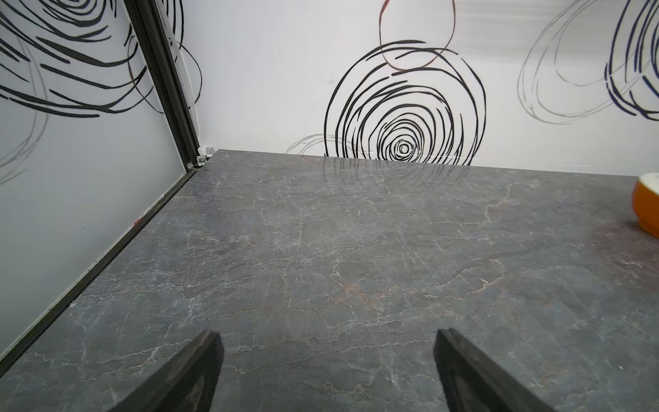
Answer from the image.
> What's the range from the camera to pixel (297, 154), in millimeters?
490 mm
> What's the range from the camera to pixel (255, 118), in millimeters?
459 mm
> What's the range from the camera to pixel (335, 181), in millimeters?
396 mm
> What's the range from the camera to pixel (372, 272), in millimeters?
257 mm
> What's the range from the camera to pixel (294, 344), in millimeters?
198 mm
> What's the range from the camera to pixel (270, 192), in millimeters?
364 mm
